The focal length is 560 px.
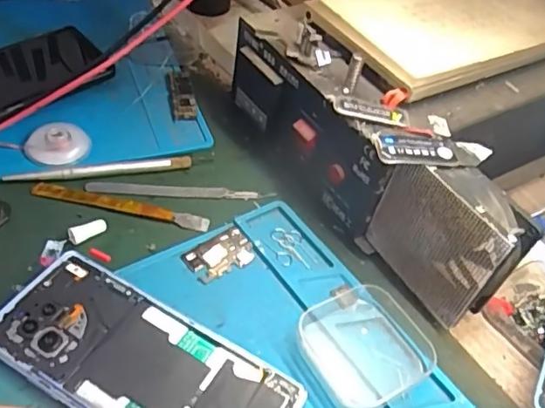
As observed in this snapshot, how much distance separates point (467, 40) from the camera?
0.389 meters

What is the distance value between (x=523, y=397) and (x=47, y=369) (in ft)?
0.858

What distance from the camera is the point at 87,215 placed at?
363 millimetres

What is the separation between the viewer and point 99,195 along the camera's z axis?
375 millimetres

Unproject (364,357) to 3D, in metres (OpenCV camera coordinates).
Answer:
(0.052, 0.086, 0.317)

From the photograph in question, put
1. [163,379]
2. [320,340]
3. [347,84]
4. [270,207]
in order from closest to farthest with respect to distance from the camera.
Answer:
1. [163,379]
2. [320,340]
3. [347,84]
4. [270,207]

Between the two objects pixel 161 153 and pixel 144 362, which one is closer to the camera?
pixel 144 362

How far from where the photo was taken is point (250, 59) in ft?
1.298

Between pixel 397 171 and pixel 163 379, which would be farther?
pixel 397 171

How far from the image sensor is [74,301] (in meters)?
0.310

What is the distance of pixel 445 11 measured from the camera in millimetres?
405

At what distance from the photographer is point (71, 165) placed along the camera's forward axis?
387mm

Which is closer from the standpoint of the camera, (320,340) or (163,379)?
(163,379)

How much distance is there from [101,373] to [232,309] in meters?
0.084

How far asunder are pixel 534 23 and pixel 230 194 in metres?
0.250

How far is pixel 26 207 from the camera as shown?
364 millimetres

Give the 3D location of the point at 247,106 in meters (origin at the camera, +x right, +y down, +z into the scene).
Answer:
(-0.019, -0.072, 0.415)

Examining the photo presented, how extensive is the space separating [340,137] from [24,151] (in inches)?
8.91

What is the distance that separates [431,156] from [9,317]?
0.804 ft

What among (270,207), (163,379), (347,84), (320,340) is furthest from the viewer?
(270,207)

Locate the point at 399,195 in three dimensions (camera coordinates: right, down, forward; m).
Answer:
(0.075, -0.005, 0.332)

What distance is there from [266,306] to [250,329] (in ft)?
0.062

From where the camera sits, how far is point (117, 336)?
29.8cm
